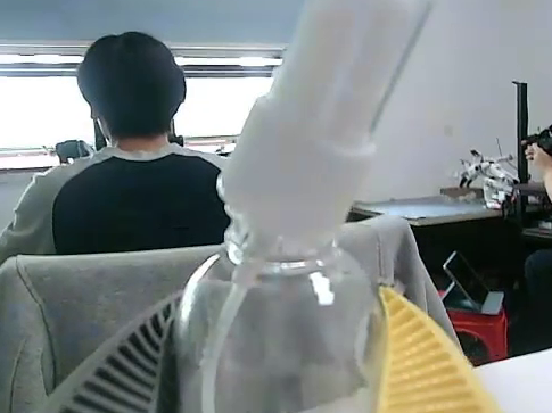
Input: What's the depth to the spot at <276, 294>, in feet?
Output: 0.3 feet
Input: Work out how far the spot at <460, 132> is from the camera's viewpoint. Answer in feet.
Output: 9.6 feet
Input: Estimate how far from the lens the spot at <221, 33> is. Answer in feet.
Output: 7.8 feet
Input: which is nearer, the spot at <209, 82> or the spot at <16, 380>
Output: the spot at <16, 380>
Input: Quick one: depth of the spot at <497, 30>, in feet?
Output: 9.6 feet
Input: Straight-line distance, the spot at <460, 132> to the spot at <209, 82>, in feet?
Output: 4.8 feet
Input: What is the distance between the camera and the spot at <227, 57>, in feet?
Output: 7.9 feet
